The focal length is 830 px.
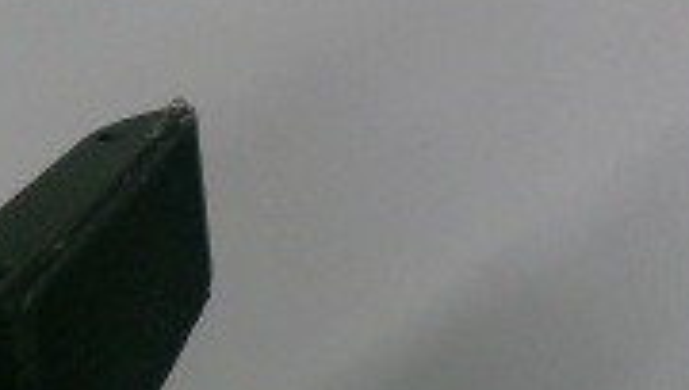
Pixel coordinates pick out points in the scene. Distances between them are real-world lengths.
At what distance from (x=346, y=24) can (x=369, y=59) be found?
11 mm

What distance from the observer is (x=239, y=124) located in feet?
0.565

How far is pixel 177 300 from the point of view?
0.314ft

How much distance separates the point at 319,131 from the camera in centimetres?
16.8

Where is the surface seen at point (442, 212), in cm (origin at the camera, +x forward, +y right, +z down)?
(15.4, 1.8, 0.3)

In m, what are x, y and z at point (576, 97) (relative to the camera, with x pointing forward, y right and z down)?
(0.159, 0.046, -0.019)

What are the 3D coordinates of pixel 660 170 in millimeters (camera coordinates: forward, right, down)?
(148, 59, -4)

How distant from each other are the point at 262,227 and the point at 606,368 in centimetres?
6.7

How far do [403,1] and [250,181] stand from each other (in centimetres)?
5.2

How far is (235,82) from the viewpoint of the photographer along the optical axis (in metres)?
0.178

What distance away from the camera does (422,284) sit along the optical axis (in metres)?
0.148

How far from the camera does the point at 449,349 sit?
14.2cm

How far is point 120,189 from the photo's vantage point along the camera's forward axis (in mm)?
82

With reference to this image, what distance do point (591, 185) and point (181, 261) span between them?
83 mm

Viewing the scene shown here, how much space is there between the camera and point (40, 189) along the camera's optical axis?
82 mm

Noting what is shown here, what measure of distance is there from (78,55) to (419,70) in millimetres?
77

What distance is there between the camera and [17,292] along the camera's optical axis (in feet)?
0.220

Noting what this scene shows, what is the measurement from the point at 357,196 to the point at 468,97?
0.030 m
